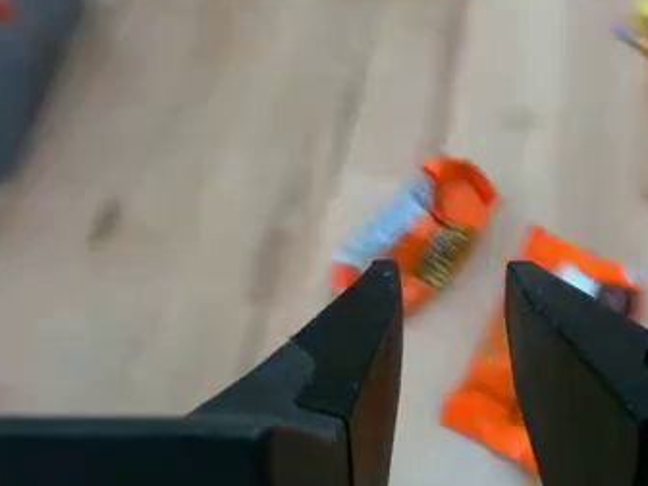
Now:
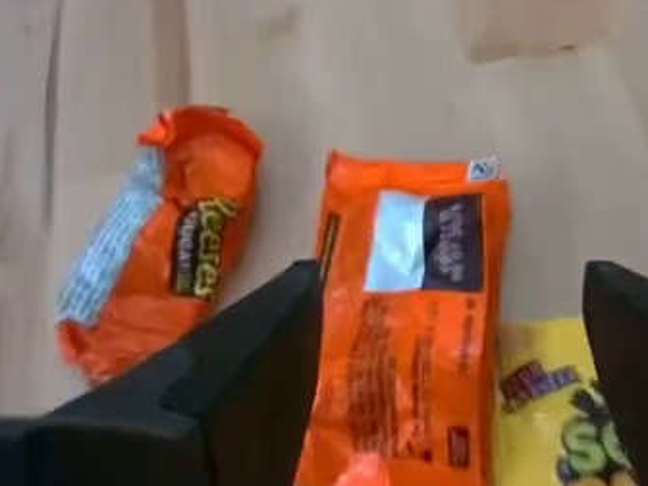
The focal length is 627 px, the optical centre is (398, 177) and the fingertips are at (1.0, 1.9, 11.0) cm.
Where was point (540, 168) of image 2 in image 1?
out of view
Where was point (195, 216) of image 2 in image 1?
[445, 231]
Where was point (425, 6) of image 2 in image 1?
[620, 149]
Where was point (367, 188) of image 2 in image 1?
[556, 257]
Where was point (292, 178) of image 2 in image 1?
[501, 230]
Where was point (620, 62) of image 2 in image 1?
out of view
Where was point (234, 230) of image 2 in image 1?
[463, 250]
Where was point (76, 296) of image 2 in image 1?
[355, 250]
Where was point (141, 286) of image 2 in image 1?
[400, 263]
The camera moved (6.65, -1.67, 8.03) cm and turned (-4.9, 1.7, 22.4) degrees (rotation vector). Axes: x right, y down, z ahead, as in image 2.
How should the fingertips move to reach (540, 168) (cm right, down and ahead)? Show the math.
Same point in image 1: out of view, so can't triangulate
Depth by eye: about 17.7 cm
Right of the camera = (x - centre x) * depth / focal length = (540 - 398) * 17.7 / 627 = 4.0 cm
Down from the camera = (y - centre y) * depth / focal length = (168 - 177) * 17.7 / 627 = -0.3 cm
Offset = (right, down, depth) - fingertips = (4.0, -0.3, 17.7) - (1.0, 1.9, 11.0) = (3.0, -2.2, 6.7) cm
If I closed now, would that point be between the fingertips? no
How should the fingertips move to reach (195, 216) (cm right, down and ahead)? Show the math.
Same point in image 1: (445, 231)
Lens distortion: small
Corrected for the turn = (445, 231) rotated by (4.9, -1.7, -22.4) degrees = (433, 160)
Disparity in x = 433 - 195 = 238 px
Pixels from centre = 433 - 398 = 35 px
Depth = (focal length * move right - pixels from centre * move ahead) / disparity = (627 * 6.65 - 35 * 8.03) / 238 = (4169.55 - 281.05) / 238 = 3888.5 / 238 = 16.3 cm
Right of the camera = (x - centre x) * depth / focal length = (195 - 398) * 16.3 / 627 = -5.3 cm
Down from the camera = (y - centre y) * depth / focal length = (216 - 177) * 16.3 / 627 = 1.0 cm
Offset = (right, down, depth) - fingertips = (-5.3, 1.0, 16.3) - (1.0, 1.9, 11.0) = (-6.3, -0.9, 5.3) cm
If I closed now, would that point be between the fingertips? no
